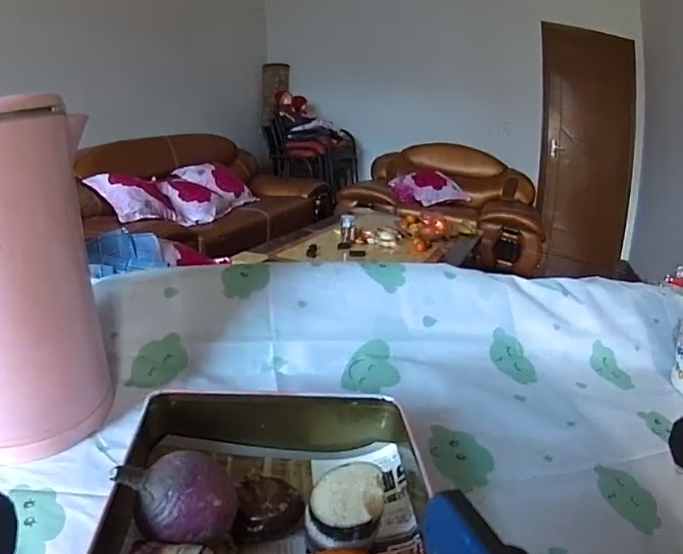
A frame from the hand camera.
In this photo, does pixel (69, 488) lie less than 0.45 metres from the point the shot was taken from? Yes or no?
yes
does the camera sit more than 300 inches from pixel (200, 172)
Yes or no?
no
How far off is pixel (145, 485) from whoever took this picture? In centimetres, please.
Looks like 19.1 centimetres.
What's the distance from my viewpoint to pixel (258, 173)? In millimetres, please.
That's 4026 millimetres.
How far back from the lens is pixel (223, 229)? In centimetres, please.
Maybe 252.1 centimetres.
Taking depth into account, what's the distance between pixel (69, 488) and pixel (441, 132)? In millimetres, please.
The distance is about 4357 millimetres.
